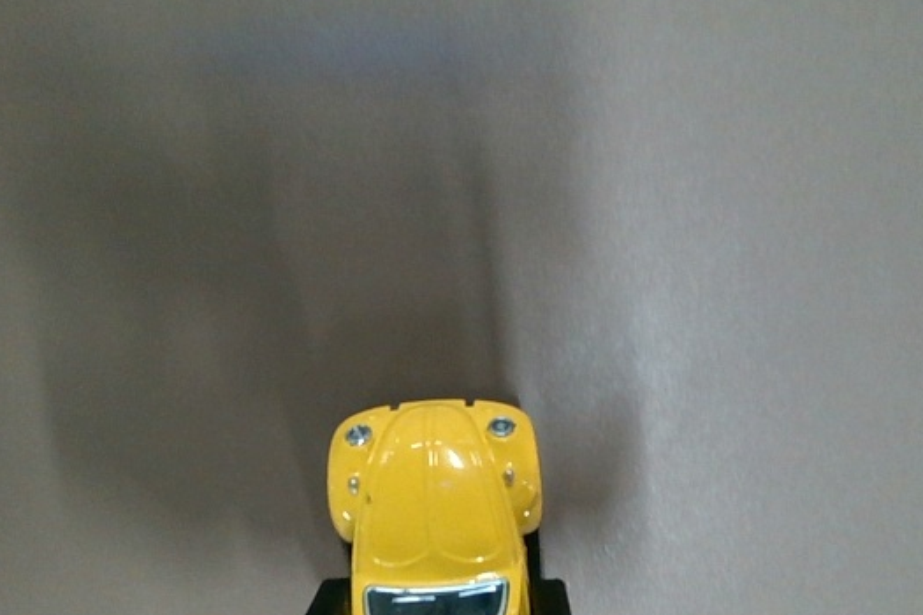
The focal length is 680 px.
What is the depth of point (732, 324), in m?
0.158
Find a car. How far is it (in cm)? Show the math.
Pixel: (433, 478)
Endpoints: (350, 590), (528, 590)
Size in the image = 528 - 350 = 178 px
Physical size ≈ 3.5 cm
Depth = focal length * physical size / size in the image = 680 * 3.5 / 178 = 13.4 cm
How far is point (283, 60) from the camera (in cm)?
14.9
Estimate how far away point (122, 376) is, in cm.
15.9
